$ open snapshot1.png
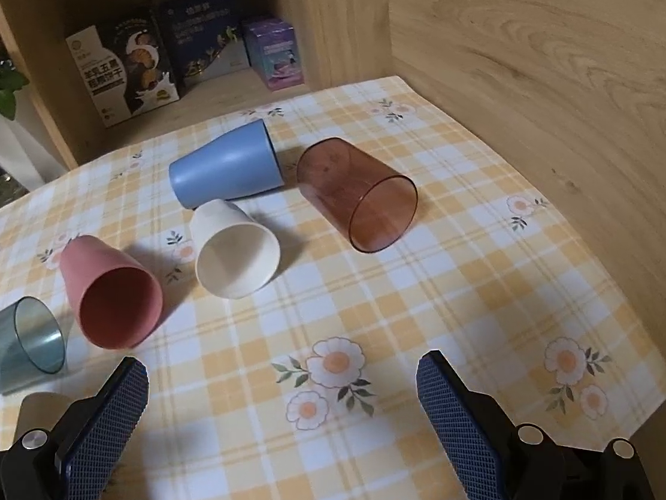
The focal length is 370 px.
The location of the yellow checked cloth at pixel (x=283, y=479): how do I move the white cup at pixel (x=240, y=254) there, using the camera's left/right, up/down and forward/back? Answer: 33 mm right; 138 mm down; 95 mm back
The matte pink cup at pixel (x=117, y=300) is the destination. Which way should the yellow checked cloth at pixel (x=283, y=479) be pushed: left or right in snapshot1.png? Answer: Left
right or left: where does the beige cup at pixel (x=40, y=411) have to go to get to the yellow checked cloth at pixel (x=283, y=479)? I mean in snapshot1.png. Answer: Right
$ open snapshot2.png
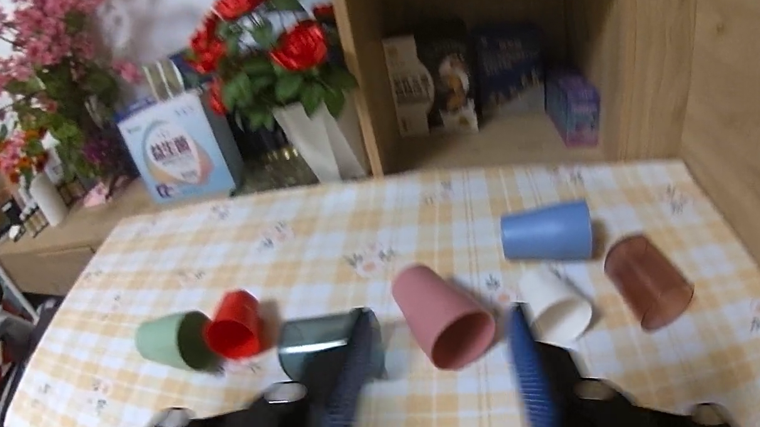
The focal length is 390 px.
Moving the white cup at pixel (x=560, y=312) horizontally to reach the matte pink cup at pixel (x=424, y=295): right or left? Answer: Left
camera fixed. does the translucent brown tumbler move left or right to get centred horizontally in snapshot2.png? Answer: Left
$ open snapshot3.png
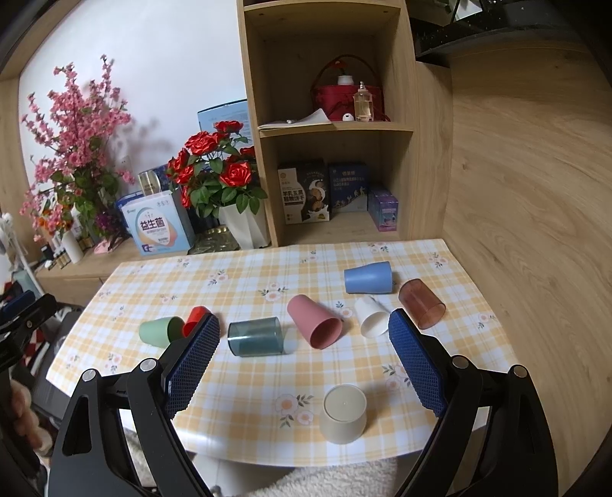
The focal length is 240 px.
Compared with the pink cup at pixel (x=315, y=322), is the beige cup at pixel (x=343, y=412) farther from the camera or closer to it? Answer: Closer
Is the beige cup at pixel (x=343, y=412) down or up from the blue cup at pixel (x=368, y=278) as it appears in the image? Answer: Down
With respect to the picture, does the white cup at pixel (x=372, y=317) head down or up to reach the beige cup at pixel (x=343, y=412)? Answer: Down
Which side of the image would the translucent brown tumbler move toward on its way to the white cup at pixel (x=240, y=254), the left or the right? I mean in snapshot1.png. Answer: Left
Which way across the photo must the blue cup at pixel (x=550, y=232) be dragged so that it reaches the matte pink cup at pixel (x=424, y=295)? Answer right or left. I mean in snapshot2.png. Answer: Left
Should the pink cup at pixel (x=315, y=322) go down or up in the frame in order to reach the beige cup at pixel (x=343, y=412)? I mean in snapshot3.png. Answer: Down
